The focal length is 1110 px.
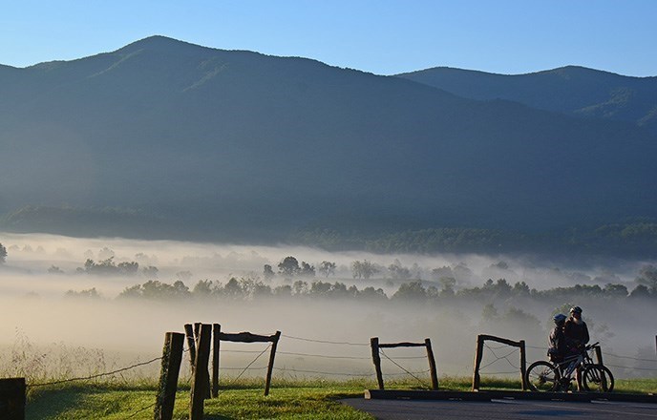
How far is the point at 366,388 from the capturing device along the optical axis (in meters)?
32.7

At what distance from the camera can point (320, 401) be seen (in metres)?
25.0

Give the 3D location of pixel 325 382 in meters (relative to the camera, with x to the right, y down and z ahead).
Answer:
(-0.11, 5.79, 37.22)

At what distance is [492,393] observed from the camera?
28.2 m

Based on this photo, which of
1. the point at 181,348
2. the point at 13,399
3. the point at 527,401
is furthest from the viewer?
the point at 527,401

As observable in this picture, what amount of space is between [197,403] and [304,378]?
766 inches

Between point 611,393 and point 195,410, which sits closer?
point 195,410

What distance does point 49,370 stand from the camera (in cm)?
3812

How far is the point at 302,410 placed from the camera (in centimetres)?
2319

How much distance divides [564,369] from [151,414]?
42.0ft

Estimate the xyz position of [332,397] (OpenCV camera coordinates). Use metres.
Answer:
(0.10, 4.47, 26.42)

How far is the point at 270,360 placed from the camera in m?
29.3

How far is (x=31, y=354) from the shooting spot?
38.9 m

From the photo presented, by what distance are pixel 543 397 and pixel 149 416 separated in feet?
35.1

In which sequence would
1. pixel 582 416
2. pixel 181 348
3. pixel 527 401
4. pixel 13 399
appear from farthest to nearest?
pixel 527 401
pixel 582 416
pixel 181 348
pixel 13 399

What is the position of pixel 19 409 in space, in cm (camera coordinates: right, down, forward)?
(-403, 260, 1445)

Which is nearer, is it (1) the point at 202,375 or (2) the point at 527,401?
(1) the point at 202,375

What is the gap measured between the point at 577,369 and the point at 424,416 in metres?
9.89

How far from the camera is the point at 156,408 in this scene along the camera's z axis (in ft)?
64.0

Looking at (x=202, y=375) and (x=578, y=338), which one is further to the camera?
(x=578, y=338)

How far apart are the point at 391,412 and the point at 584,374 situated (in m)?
10.0

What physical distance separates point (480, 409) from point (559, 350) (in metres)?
7.75

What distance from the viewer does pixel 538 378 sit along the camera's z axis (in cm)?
3234
